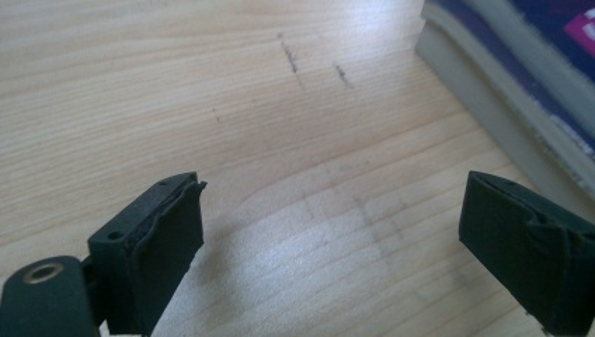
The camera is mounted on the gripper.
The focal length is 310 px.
In terms of depth, which comes first from the camera: the spot at pixel (427, 38) or the spot at pixel (164, 294)?
spot at pixel (164, 294)
Of the spot at pixel (44, 117) and the spot at pixel (94, 30), which lies nearer to the camera?
spot at pixel (44, 117)
how far away is the spot at pixel (164, 294) from the spot at pixel (177, 37)
[inches] Number only.
5.5
